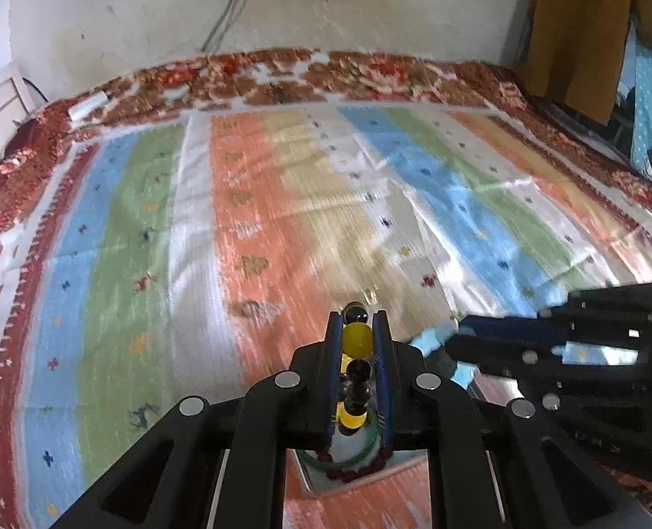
nearest pick (the point at <204, 29>, the point at <171, 233>)	The point at <171, 233>
distance from camera to the point at <139, 186>	461 mm
the point at <553, 378> depth value	89 mm
depth of the point at <270, 303>	333 mm
the point at <160, 30> or the point at <285, 226> farther away	The point at <160, 30>
est. distance the point at <553, 378> to the point at <171, 233>	435 mm
the point at <204, 29> ↔ the point at <285, 226> distance	864 mm
measured distance the point at <270, 303> to the point at <160, 30>	1010 mm
